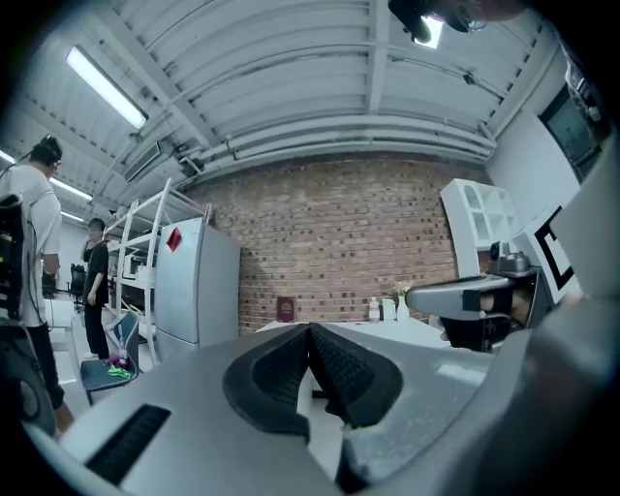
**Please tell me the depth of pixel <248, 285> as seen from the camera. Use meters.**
1.376 meters.

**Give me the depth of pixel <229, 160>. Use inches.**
58.6 inches.

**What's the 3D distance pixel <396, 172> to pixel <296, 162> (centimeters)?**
116.2 centimeters.

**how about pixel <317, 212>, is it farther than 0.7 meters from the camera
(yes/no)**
Yes.

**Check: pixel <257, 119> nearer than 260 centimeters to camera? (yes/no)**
Yes.

